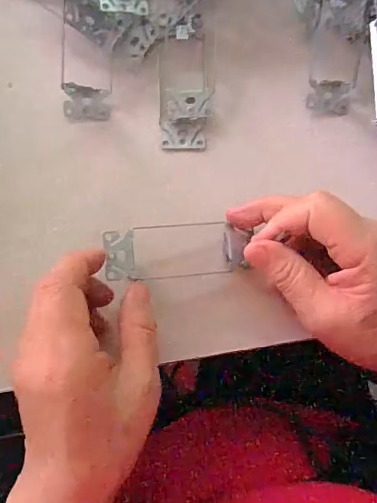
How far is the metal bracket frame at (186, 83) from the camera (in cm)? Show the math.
Endpoints: (189, 16), (189, 151)
True span ≈ 9.8 cm
Span in pixels = 151 - 16 = 135 px
Focal length ≈ 440 px
Distance = focal length · true span / span in pixels = 440 · 9.8 / 135 = 31.9 cm
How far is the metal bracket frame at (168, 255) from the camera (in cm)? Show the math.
Endpoints: (104, 250), (250, 239)
True span ≈ 10.1 cm
Span in pixels = √((250 - 104)² + (250 - 239)²) = 146 px
Distance = focal length · true span / span in pixels = 440 · 10.1 / 146 = 30.4 cm
